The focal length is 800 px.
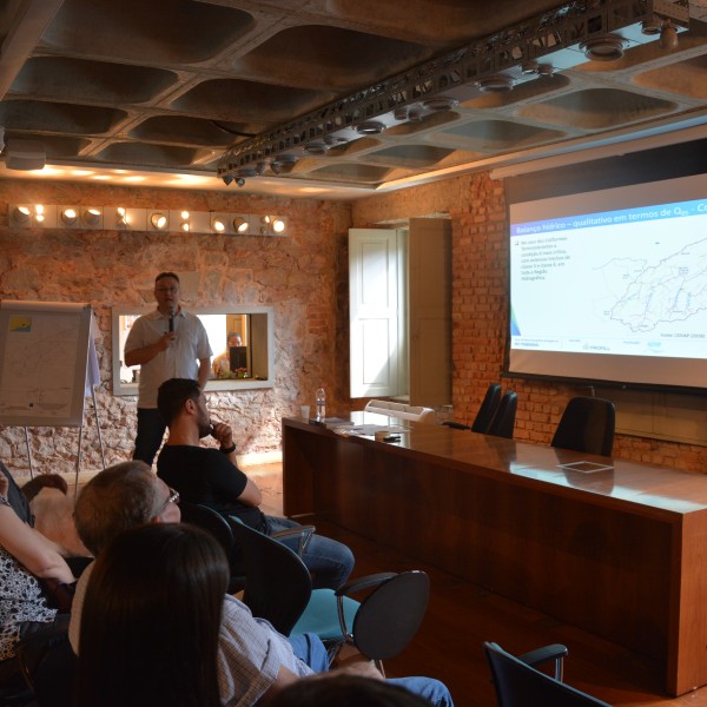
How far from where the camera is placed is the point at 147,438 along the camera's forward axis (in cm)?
591

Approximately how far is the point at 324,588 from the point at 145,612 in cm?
237

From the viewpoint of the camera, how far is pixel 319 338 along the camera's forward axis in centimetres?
925

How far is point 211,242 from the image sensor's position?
8516 mm

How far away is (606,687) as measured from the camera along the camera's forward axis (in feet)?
11.1

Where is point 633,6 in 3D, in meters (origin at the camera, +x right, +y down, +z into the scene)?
(1.15, -1.43, 3.28)

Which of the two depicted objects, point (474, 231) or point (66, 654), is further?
point (474, 231)

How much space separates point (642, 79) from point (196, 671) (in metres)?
4.58

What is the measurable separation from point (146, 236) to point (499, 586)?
17.5ft

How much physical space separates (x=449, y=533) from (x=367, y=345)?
14.3 ft

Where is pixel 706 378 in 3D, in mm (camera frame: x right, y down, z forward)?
(2464, 177, 5570)

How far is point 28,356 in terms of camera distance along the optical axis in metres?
6.05

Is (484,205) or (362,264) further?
(362,264)

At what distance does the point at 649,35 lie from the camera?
11.2ft

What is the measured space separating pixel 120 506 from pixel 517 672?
1126 millimetres

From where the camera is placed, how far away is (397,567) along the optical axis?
4.90 metres

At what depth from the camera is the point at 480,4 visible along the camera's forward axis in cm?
397

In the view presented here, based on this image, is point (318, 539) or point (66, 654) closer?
point (66, 654)

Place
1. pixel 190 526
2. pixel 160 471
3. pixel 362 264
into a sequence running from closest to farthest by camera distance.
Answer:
pixel 190 526, pixel 160 471, pixel 362 264

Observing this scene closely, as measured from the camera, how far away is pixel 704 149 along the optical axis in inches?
221

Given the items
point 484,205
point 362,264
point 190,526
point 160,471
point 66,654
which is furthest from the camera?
point 362,264

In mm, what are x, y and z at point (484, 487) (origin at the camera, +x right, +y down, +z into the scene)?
(748, 761, 4543)

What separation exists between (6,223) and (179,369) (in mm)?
2744
